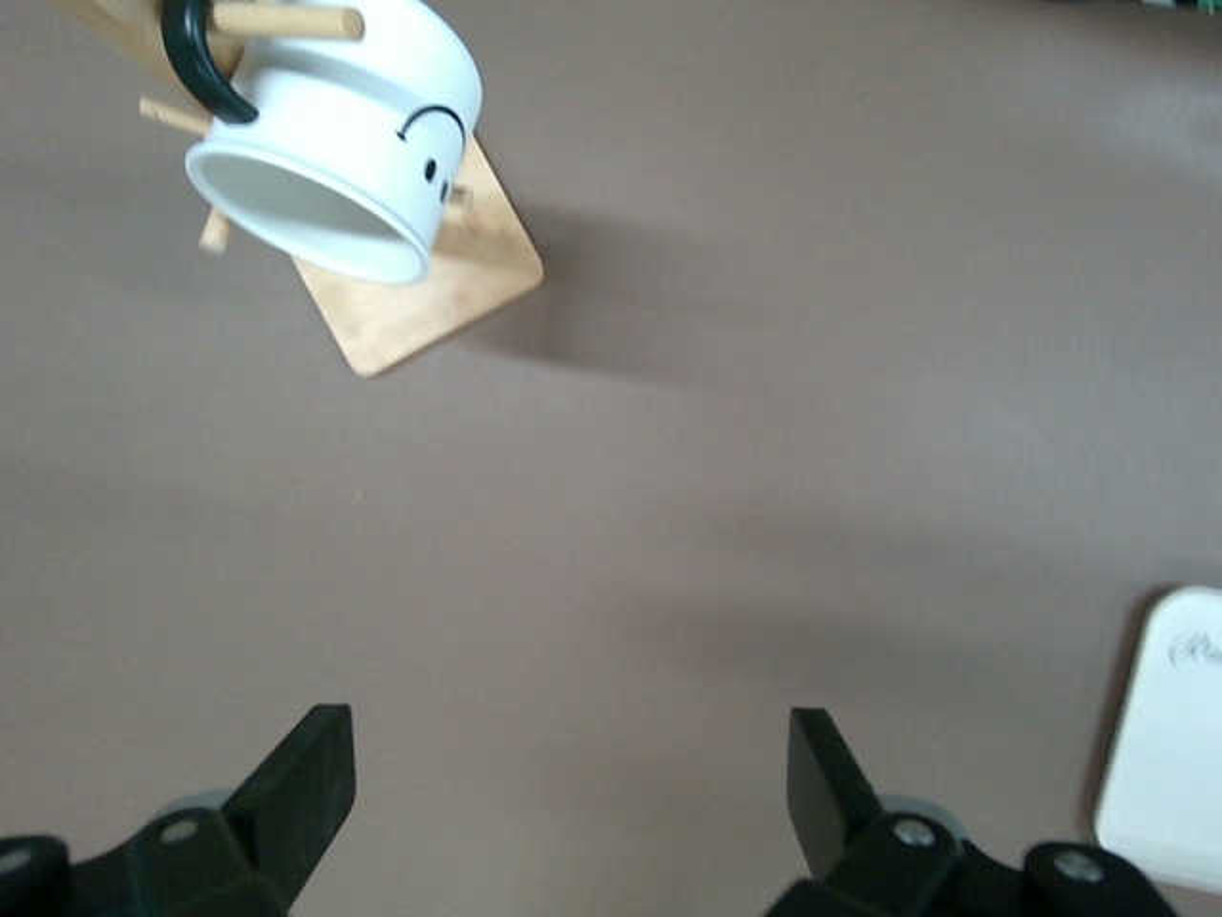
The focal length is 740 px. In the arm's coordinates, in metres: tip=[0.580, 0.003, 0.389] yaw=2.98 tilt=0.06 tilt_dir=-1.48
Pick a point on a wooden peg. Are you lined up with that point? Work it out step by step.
Wooden peg: at (155, 109)
Where the gripper would land: (613, 535)
Error right in the image ≈ -0.228 m
Error up in the image ≈ 0.245 m
Image right, in the arm's axes = (cos(yaw), sin(yaw)) = (cos(2.98), sin(2.98)) = (-0.987, 0.161)
Image up, in the arm's axes = (-sin(yaw), cos(yaw)) = (-0.161, -0.987)
Move = error right * image right + error up * image up = -0.228 * (-0.987, 0.161) + 0.245 * (-0.161, -0.987) = (0.186, -0.279) m
Goal = tip + move = (0.580, 0.003) + (0.186, -0.279) = (0.766, -0.276) m
Distance to move = sqrt(0.186^2 + (-0.279)^2) = 0.335 m
Lined up (within 0.02 m)? 0.335 >= 0.02, so no
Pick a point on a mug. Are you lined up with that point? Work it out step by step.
Mug: at (333, 148)
Where the gripper would land: (613, 535)
Error right in the image ≈ -0.090 m
Error up in the image ≈ 0.176 m
Image right, in the arm's axes = (cos(yaw), sin(yaw)) = (cos(2.98), sin(2.98)) = (-0.987, 0.161)
Image up, in the arm's axes = (-sin(yaw), cos(yaw)) = (-0.161, -0.987)
Move = error right * image right + error up * image up = -0.090 * (-0.987, 0.161) + 0.176 * (-0.161, -0.987) = (0.060, -0.188) m
Goal = tip + move = (0.580, 0.003) + (0.060, -0.188) = (0.640, -0.185) m
Distance to move = sqrt(0.060^2 + (-0.188)^2) = 0.197 m
Lined up (within 0.02 m)? 0.197 >= 0.02, so no
